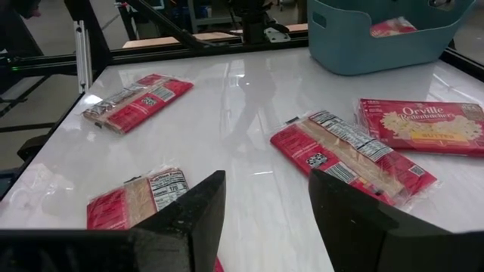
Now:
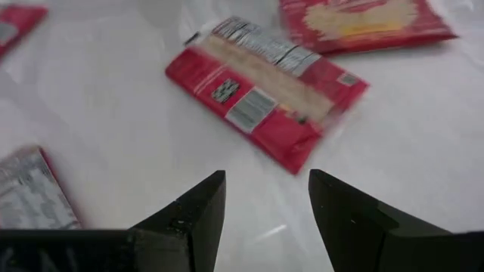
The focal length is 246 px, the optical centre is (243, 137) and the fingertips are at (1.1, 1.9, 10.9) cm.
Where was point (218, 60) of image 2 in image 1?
[312, 139]
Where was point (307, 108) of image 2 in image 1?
[382, 185]
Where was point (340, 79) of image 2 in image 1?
[411, 170]
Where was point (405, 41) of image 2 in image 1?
[470, 151]
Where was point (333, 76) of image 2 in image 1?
[405, 166]
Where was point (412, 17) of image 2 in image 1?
[477, 134]
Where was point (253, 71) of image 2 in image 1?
[339, 150]
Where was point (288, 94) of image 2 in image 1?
[366, 172]
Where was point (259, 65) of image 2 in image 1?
[344, 147]
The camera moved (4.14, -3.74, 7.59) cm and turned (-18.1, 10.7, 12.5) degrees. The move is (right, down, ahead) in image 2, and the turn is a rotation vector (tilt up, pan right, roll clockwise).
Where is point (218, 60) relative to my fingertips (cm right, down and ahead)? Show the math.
In image 1: (312, 139)
Lens distortion: small
Without the rotation = (312, 139) rotated by (18.1, -10.7, -12.5) degrees = (257, 50)
Parallax in x = 257 - 218 = 39 px
Pixels from centre = 257 - 243 = 14 px
Depth = (focal length * move right - pixels from centre * move ahead) / parallax = (246 * 4.14 - 14 * 7.59) / 39 = (1018.44 - 106.26) / 39 = 912.18 / 39 = 23.4 cm
Right of the camera = (x - centre x) * depth / focal length = (218 - 243) * 23.4 / 246 = -2.4 cm
Down from the camera = (y - centre y) * depth / focal length = (60 - 137) * 23.4 / 246 = -7.3 cm
Offset = (right, down, depth) - fingertips = (-2.4, -7.3, 23.4) - (1.1, 1.9, 10.9) = (-3.5, -9.2, 12.5) cm
Would closing now pinch that exact spot? no
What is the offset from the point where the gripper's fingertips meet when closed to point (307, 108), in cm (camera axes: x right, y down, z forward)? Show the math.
In image 1: (382, 185)
Lens distortion: small
Without the rotation = (382, 185) rotated by (18.1, -10.7, -12.5) degrees = (326, 82)
Parallax in y = 82 - 108 = -26 px
Pixels from centre = 82 - 137 = -55 px
Depth = (focal length * move down - pixels from centre * move ahead) / parallax = (246 * (-3.74) - (-55) * 7.59) / (-26) = (-920.04 - (-417.45)) / (-26) = -502.59 / (-26) = 19.3 cm
Right of the camera = (x - centre x) * depth / focal length = (307 - 243) * 19.3 / 246 = 5.0 cm
Down from the camera = (y - centre y) * depth / focal length = (108 - 137) * 19.3 / 246 = -2.3 cm
Offset = (right, down, depth) - fingertips = (5.0, -2.3, 19.3) - (1.1, 1.9, 10.9) = (3.9, -4.2, 8.4) cm
Would closing now pinch that exact spot? no
